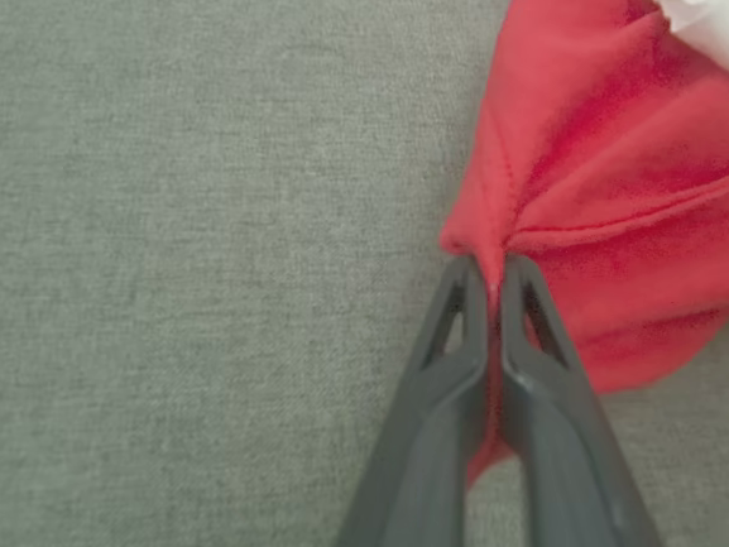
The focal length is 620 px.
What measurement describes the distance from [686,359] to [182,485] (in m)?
0.121

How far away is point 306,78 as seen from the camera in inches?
7.48

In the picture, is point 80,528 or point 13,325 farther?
point 13,325

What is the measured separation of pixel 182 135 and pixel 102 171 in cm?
2.2

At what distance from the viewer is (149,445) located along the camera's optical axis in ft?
0.424

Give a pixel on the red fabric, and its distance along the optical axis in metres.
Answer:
(668, 156), 0.148 metres

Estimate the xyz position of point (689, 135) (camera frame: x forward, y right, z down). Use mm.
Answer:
(150, 86, -37)

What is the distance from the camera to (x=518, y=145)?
141 millimetres

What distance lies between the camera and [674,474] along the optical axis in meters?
0.128

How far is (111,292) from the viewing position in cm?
14.7

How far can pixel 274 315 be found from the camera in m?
0.145

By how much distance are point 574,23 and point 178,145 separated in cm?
11.8

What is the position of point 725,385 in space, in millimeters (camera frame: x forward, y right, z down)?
(140, 90, 28)

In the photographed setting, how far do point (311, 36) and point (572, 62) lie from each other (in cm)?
9.0

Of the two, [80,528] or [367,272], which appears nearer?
[80,528]

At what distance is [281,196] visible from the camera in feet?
0.537

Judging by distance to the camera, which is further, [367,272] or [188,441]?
[367,272]

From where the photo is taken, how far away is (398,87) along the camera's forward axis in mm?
190
